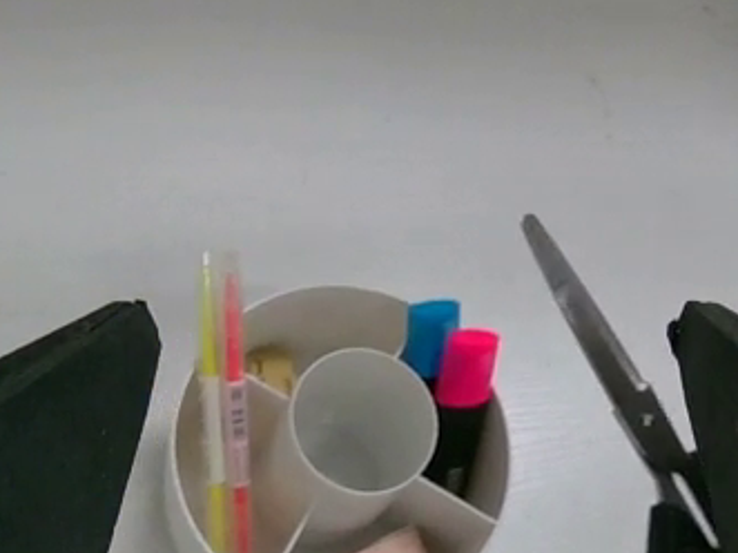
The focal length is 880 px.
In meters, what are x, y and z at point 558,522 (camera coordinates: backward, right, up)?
(-0.482, 0.105, -0.136)

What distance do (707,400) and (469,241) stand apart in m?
0.430

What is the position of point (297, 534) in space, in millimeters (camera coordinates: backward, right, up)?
(-351, -27, -100)

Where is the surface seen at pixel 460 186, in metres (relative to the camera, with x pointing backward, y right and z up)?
(-0.578, 0.061, 0.060)

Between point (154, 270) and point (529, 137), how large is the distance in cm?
28.0

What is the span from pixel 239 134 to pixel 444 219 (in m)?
0.140

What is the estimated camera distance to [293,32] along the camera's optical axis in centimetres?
60.7

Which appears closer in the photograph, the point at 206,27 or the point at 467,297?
the point at 467,297

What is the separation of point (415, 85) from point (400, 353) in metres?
0.266

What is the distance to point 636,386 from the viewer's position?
0.238 meters

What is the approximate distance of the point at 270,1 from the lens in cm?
61.6

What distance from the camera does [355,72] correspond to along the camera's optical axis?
60.4 cm

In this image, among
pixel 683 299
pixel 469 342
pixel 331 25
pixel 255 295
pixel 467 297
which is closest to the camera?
pixel 469 342

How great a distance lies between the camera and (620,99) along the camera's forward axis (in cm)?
66.2

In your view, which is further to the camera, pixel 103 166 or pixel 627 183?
pixel 627 183

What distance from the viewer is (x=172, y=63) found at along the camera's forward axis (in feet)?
1.862

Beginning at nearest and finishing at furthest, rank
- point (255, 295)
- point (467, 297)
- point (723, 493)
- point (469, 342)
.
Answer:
point (723, 493), point (469, 342), point (255, 295), point (467, 297)

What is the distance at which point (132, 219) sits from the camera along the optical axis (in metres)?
0.507

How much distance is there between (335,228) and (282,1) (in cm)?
19.0

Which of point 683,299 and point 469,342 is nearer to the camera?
point 469,342

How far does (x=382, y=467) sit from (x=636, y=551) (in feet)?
0.617

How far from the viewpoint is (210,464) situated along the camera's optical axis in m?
0.378

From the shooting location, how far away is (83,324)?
13.5 centimetres
